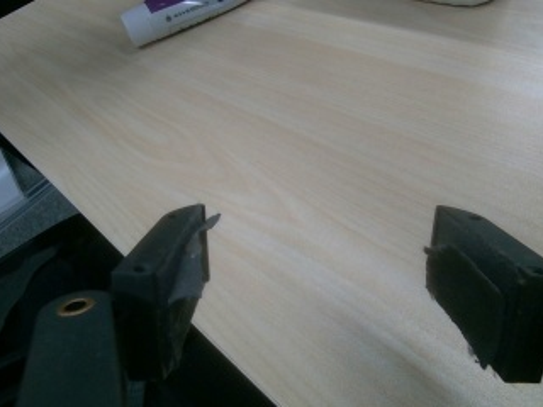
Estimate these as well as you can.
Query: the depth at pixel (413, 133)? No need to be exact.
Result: Close to 19 cm.
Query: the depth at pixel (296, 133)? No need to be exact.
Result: Close to 21 cm.
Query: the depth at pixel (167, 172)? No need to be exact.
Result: Close to 21 cm.
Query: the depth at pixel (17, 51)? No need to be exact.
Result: Close to 37 cm.
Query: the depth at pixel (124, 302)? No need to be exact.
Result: Close to 7 cm.
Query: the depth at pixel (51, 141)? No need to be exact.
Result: Close to 26 cm.
